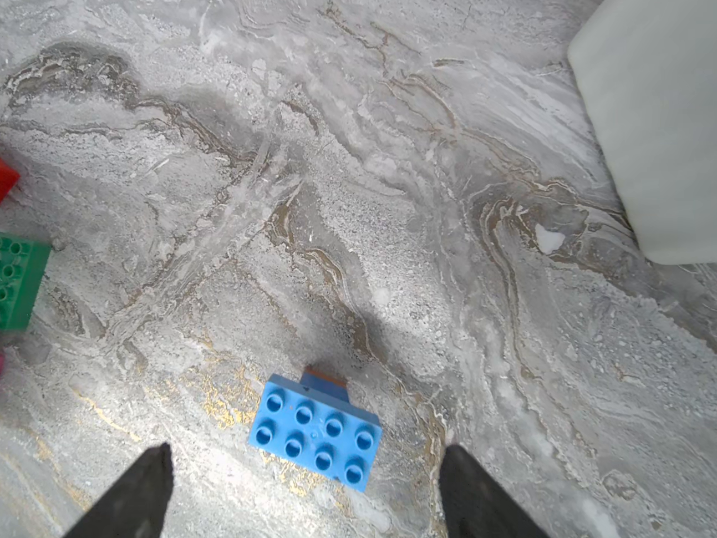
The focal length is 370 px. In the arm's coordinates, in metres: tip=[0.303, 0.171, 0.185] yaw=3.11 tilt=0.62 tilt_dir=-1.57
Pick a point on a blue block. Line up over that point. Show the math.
Blue block: at (309, 427)
Spot straight below the gripper: (314, 393)
Gap right in the image ≈ -0.002 m
Gap up in the image ≈ -0.015 m
Image right, in the arm's axes = (cos(yaw), sin(yaw)) = (cos(3.11), sin(3.11)) = (-1.000, 0.032)
Image up, in the arm's axes = (-sin(yaw), cos(yaw)) = (-0.032, -1.000)
Move = gap right * image right + gap up * image up = -0.002 * (-1.000, 0.032) + (-0.015) * (-0.032, -1.000) = (0.002, 0.015) m
New position = tip + move = (0.303, 0.171) + (0.002, 0.015) = (0.305, 0.186) m
Distance to move = sqrt(0.002^2 + 0.015^2) = 0.015 m
Lined up already (within 0.02 m)? 0.015 < 0.02, so yes
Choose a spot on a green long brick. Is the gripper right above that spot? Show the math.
Green long brick: at (14, 268)
Spot straight below the gripper: (314, 393)
Gap right in the image ≈ -0.215 m
Gap up in the image ≈ 0.069 m
Image right, in the arm's axes = (cos(yaw), sin(yaw)) = (cos(3.11), sin(3.11)) = (-1.000, 0.032)
Image up, in the arm's axes = (-sin(yaw), cos(yaw)) = (-0.032, -1.000)
Move = gap right * image right + gap up * image up = -0.215 * (-1.000, 0.032) + 0.069 * (-0.032, -1.000) = (0.213, -0.076) m
New position = tip + move = (0.303, 0.171) + (0.213, -0.076) = (0.516, 0.095) m
Distance to move = sqrt(0.213^2 + (-0.076)^2) = 0.226 m
Lined up (within 0.02 m)? 0.226 >= 0.02, so no
